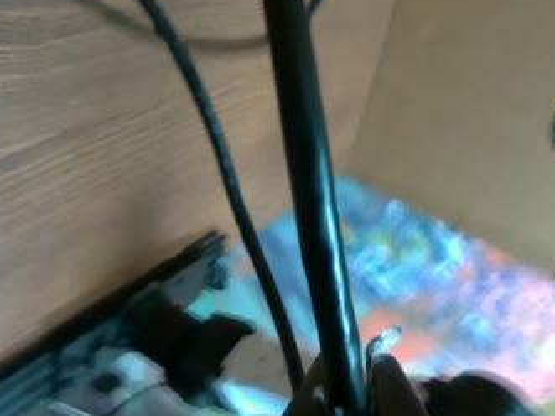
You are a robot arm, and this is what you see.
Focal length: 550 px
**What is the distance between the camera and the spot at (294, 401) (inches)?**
2.9

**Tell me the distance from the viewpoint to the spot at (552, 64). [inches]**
30.5

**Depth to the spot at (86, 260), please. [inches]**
21.3

